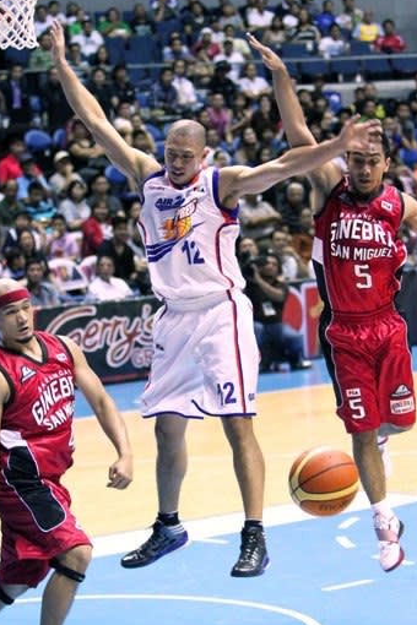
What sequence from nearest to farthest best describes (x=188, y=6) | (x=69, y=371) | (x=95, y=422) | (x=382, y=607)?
(x=69, y=371) < (x=382, y=607) < (x=95, y=422) < (x=188, y=6)

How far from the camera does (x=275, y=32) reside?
42788 millimetres

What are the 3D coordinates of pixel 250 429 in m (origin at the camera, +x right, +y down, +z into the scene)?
(0.22, 0.60, 13.36)

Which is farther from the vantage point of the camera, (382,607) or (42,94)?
(42,94)

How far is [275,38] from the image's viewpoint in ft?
140

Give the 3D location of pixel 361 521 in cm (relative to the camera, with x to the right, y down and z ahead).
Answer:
(108, 148, 1834)

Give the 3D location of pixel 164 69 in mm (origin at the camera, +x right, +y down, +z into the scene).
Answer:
(-670, -3748, 40033)

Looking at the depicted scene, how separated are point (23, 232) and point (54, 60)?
15.1m

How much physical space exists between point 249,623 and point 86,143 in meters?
21.7

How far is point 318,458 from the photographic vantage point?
13.7 meters

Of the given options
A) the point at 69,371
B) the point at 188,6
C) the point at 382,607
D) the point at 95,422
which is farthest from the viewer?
the point at 188,6

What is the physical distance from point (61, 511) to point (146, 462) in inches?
413

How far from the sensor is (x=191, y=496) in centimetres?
1993

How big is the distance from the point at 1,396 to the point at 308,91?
2954 cm

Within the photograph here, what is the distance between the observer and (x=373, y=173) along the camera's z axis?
13.5 m

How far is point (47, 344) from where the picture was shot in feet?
39.6

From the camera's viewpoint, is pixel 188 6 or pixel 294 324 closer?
pixel 294 324

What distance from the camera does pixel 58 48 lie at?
13.6 m

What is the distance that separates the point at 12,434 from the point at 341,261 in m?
2.70

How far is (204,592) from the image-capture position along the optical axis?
15161mm

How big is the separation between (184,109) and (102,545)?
857 inches

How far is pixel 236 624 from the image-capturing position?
13911 millimetres
